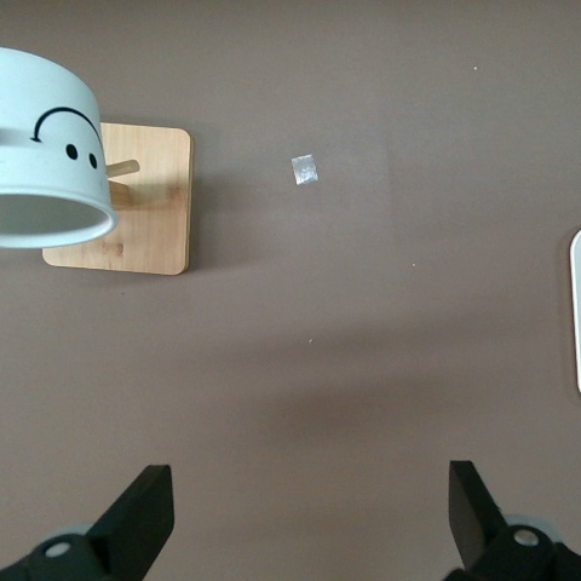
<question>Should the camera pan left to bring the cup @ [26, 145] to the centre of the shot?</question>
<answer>yes</answer>
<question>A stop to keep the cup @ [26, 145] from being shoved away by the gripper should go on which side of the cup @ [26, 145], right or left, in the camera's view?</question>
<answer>left</answer>
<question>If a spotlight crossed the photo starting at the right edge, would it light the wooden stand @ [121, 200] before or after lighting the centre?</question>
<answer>after</answer>
